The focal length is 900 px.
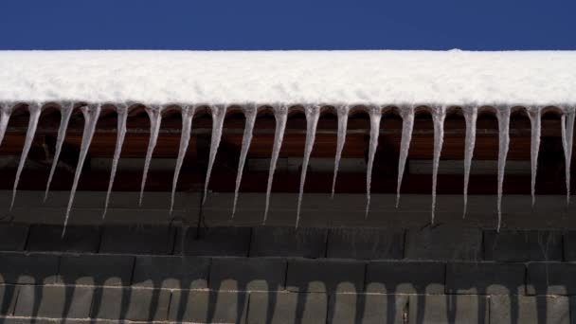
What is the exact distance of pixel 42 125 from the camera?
4391mm

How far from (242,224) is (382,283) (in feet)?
2.70

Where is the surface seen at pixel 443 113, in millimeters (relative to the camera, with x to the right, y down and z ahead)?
(707, -221, 4090)

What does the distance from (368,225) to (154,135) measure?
1.25 metres

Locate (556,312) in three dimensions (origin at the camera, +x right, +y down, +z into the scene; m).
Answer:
(1.31, 0.73, 4.38)

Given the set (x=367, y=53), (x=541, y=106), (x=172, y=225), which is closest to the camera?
(x=541, y=106)

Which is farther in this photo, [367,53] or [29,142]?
[367,53]

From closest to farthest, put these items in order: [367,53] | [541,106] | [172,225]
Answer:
[541,106], [172,225], [367,53]

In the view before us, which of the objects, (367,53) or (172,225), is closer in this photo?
(172,225)

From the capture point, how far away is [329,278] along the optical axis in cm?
460

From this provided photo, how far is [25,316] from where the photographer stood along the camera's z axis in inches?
186

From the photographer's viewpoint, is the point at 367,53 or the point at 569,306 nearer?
the point at 569,306

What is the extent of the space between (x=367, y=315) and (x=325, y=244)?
444mm

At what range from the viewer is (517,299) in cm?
443

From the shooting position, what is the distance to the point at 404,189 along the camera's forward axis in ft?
15.7

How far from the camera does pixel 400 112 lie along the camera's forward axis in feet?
13.5

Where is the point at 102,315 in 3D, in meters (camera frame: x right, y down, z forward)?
(-0.96, 0.79, 4.66)

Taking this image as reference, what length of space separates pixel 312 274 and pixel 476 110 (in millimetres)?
1216

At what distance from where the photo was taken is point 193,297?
4.63 meters

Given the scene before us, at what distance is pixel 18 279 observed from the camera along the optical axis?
15.8 feet

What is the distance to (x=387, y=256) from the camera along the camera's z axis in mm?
4629

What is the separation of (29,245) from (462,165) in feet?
7.85

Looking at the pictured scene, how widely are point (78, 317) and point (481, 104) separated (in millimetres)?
2315
